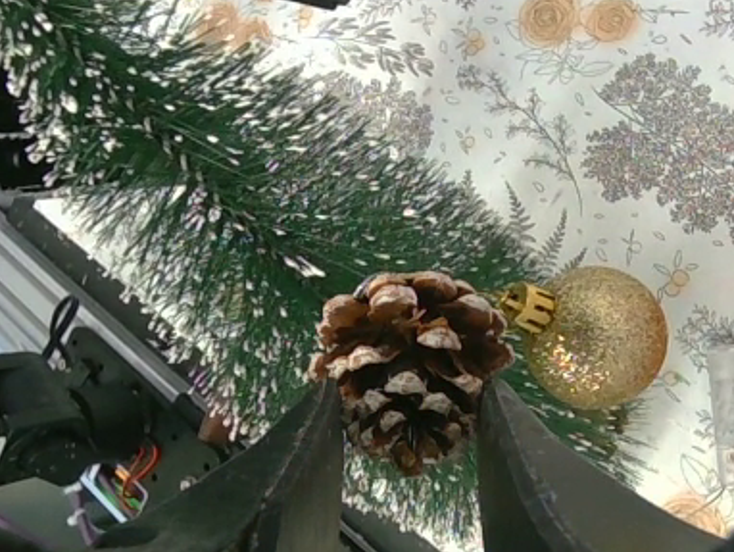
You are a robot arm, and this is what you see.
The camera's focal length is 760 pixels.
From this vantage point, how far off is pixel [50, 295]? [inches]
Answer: 27.7 in.
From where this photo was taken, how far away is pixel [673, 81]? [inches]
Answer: 17.2 in.
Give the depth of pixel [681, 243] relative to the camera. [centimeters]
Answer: 42.8 cm.
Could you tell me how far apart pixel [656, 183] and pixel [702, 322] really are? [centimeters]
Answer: 8.6 cm.
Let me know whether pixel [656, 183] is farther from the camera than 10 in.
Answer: Yep.
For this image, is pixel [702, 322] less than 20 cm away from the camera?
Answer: Nope.
